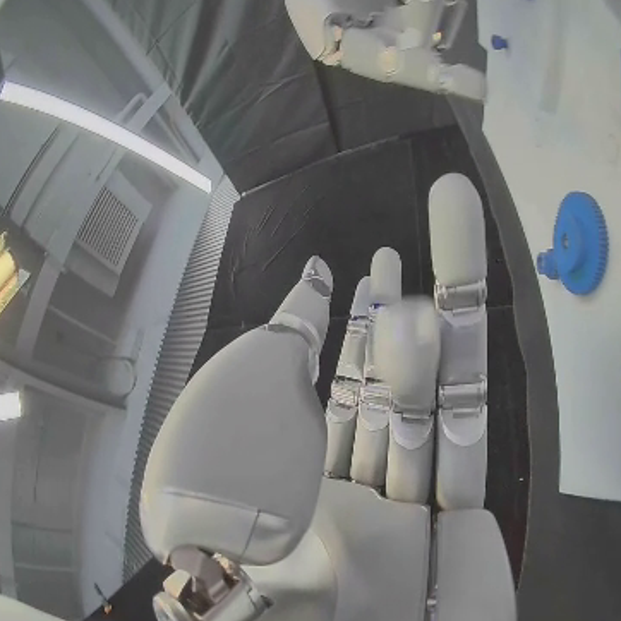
From this vantage point, how far off is the spot at pixel (194,266)?
Answer:
146cm
Along the viewing direction, how far away is the spot at pixel (282,251)?
Answer:
108cm
What distance is the spot at pixel (405,98) from the camera at?
Answer:
95cm
Tell me how far into the scene the spot at pixel (265,117) sits, measured from the camera.
Answer:
111cm
Say the depth of the spot at pixel (132,307).
Answer:
159cm
Is the spot at pixel (196,299) less than 70cm from the camera? Write 1 for yes and 0 for no.
Answer:
0
From the camera, how far is the spot at pixel (165,242)?
Answer:
182cm
distance the spot at pixel (165,242) and the spot at pixel (194,266)
Answer:
67cm
